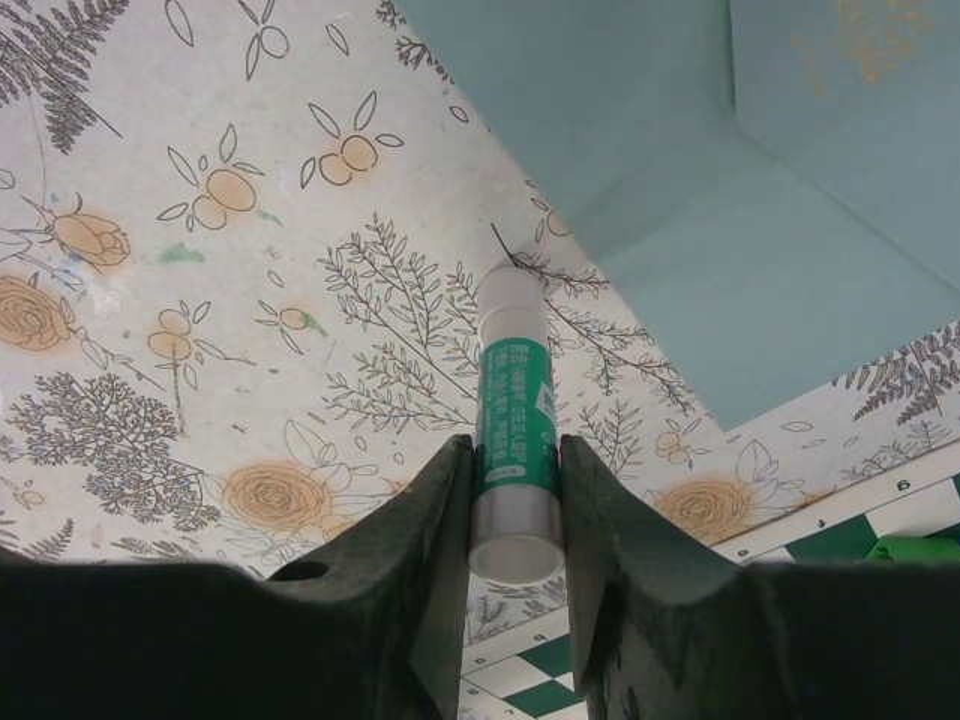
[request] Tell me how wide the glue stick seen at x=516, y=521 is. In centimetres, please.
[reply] roughly 1.8 cm
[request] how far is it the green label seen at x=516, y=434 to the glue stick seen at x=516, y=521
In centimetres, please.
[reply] roughly 2.4 cm
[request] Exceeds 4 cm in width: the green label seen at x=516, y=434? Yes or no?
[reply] no
